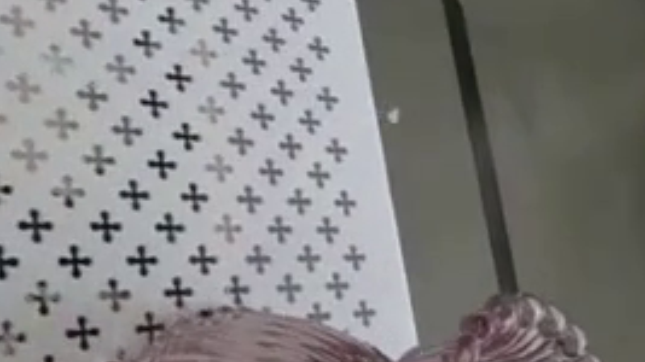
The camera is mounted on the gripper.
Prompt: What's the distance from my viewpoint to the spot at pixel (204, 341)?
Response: Around 18 cm

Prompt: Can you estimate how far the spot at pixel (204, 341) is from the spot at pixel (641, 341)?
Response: Around 219 cm

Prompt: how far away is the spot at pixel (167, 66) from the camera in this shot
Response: Around 20 cm

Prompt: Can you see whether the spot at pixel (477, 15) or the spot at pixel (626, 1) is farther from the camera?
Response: The spot at pixel (626, 1)

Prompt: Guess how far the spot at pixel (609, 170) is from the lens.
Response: Around 230 cm

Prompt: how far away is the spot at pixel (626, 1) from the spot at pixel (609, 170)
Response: Around 71 cm

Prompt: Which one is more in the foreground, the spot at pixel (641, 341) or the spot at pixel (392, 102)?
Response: The spot at pixel (392, 102)

